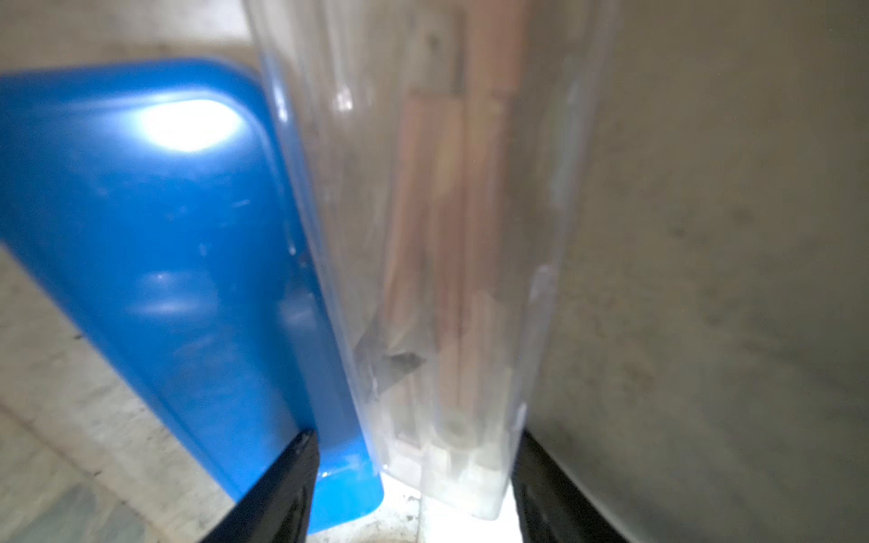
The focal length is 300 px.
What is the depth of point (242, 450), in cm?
9.9
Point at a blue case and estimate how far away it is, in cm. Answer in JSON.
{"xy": [149, 217], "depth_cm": 6.3}
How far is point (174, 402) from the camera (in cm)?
8.7
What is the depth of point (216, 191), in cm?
6.4
